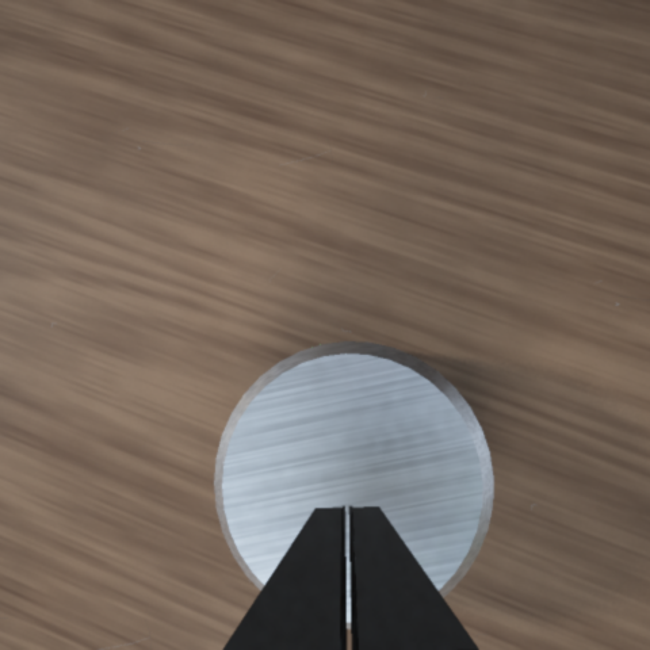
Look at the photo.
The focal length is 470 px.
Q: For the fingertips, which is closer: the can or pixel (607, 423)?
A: can
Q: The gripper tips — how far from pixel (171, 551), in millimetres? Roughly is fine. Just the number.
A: 95
